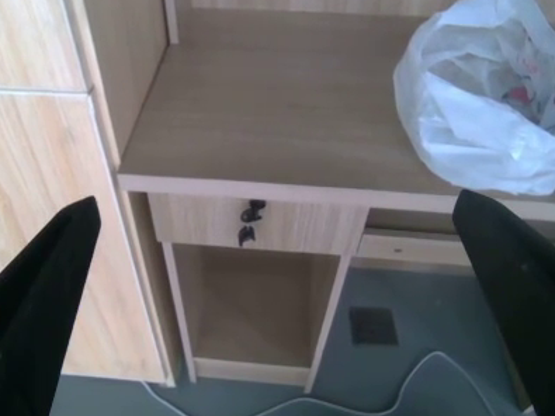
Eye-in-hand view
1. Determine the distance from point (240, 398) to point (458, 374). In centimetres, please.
48.3
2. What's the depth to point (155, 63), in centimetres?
65.2
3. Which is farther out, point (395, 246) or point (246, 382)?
point (246, 382)
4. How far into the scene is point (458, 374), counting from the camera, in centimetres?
104.3
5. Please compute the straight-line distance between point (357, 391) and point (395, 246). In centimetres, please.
50.8
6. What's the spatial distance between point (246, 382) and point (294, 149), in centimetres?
62.0
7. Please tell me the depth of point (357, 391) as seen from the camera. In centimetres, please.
99.7
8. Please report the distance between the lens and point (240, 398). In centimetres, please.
96.3
